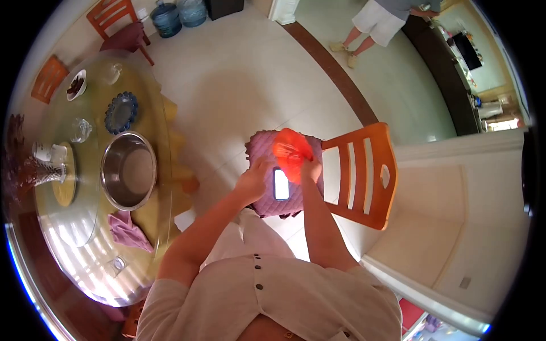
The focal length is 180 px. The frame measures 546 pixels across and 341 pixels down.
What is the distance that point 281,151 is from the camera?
0.647m

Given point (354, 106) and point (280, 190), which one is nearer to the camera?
point (280, 190)

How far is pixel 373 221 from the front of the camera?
0.591 m

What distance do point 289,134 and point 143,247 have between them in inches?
29.08

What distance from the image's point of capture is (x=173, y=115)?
75.1 cm

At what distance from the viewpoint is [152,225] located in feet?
1.716

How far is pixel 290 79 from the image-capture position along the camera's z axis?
1.245 metres

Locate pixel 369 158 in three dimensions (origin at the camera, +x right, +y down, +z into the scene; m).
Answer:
(0.428, -0.057, 0.654)

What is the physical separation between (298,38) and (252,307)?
1.955 metres

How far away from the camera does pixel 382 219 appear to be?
554mm

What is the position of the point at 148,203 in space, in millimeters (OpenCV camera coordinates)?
(-434, 115, 522)

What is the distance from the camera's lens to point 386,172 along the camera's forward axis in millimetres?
571

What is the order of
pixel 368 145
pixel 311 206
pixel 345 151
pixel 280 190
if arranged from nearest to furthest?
pixel 311 206 < pixel 368 145 < pixel 345 151 < pixel 280 190

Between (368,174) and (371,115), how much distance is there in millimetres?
1190

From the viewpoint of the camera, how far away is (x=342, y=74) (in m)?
1.437

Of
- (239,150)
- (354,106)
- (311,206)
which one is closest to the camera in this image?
(311,206)

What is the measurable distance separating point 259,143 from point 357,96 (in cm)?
122.4

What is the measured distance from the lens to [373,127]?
1.995ft

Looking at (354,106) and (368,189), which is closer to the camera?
(368,189)

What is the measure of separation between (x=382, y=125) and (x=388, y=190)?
25.0 centimetres

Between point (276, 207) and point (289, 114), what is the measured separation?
0.712 m

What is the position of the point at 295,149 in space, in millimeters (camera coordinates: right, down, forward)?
(100, -83, 636)
